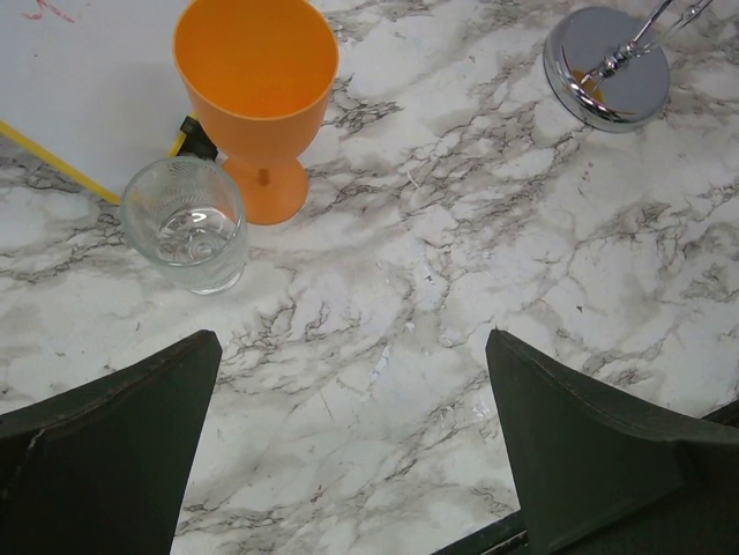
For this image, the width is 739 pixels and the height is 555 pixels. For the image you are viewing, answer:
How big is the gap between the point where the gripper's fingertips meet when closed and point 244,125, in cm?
14.2

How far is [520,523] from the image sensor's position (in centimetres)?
37.8

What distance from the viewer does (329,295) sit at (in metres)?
0.384

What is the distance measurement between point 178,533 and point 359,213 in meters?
0.287

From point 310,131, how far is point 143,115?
152 millimetres

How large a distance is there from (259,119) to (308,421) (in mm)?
233

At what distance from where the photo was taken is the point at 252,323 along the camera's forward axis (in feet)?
1.199

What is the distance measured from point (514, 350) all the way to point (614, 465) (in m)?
0.052

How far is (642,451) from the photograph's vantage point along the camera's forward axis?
6.5 centimetres

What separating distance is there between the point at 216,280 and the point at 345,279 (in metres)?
0.119

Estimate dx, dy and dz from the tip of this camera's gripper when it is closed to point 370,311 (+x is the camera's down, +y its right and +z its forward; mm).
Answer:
(5, 4, 239)

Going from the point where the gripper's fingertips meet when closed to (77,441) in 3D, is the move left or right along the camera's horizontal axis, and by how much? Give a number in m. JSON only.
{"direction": "left", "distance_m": 0.045}

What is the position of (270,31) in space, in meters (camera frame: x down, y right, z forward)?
(-0.148, -0.061, 0.265)

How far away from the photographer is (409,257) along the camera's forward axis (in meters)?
0.407

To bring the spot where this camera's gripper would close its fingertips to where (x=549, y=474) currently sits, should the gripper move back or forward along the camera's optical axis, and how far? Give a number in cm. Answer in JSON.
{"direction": "back", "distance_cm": 5.0}

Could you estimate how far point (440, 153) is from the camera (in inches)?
17.22

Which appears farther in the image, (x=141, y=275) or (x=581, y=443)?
(x=141, y=275)

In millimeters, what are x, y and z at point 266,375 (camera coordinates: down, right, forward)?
(73, -85, 359)

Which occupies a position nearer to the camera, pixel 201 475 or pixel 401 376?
pixel 201 475

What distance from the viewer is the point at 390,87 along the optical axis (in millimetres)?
442

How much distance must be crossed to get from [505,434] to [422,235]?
0.296 metres

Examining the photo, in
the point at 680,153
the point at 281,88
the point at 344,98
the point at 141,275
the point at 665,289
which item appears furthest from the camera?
the point at 680,153

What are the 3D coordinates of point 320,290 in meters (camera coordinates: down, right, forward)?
(0.006, -0.045, 0.383)

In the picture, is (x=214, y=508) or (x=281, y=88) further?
(x=214, y=508)

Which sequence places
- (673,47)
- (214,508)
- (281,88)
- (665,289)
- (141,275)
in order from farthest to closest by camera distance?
(673,47), (665,289), (141,275), (214,508), (281,88)

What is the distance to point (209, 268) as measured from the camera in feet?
0.887

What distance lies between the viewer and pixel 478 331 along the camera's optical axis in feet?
1.331
